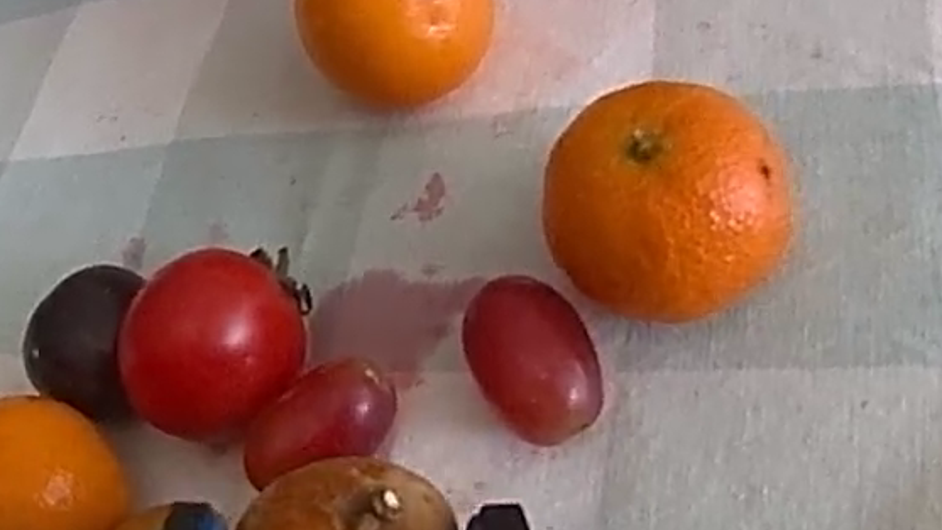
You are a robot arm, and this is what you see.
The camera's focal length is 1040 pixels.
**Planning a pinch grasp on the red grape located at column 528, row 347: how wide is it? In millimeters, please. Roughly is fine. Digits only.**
18

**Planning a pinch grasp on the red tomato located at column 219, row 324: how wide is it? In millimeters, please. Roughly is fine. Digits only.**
34

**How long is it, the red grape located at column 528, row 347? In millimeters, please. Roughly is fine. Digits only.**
27

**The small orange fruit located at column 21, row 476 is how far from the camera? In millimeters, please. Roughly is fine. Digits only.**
159

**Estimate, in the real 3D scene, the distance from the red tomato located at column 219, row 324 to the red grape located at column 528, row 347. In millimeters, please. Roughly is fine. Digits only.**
50

